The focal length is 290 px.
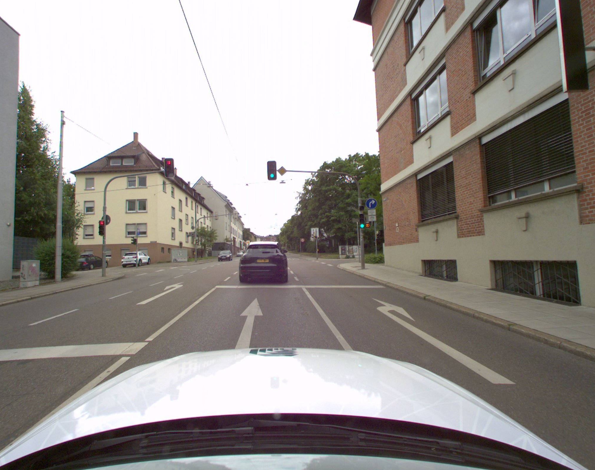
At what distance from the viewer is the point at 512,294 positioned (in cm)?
790

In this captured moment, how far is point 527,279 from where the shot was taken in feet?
26.3

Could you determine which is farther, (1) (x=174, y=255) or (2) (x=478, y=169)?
(1) (x=174, y=255)

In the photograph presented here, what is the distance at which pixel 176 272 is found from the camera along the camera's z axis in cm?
1836

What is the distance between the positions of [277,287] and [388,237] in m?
8.77

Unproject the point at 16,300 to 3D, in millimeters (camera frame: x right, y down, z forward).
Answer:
(-9109, 2082, 8381)

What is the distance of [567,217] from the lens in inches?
269

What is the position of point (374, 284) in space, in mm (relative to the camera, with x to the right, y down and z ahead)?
(2810, 1842, 11026)

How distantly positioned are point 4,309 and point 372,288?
441 inches

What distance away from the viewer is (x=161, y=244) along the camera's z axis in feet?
111

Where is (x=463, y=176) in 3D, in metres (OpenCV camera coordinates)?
(5.44, -1.92, 10.22)

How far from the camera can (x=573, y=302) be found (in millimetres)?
6753

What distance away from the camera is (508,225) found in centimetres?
842

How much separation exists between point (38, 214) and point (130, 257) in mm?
13821

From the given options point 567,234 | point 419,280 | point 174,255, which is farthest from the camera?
point 174,255

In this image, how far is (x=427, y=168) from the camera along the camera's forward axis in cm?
1252

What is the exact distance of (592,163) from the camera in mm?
6383

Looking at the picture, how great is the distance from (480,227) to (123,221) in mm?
34960

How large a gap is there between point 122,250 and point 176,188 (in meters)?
12.1

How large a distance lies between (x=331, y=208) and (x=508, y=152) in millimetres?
34582

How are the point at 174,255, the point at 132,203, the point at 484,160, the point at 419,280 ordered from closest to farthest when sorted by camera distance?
1. the point at 484,160
2. the point at 419,280
3. the point at 174,255
4. the point at 132,203

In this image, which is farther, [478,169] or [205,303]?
[478,169]

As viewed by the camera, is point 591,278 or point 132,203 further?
point 132,203
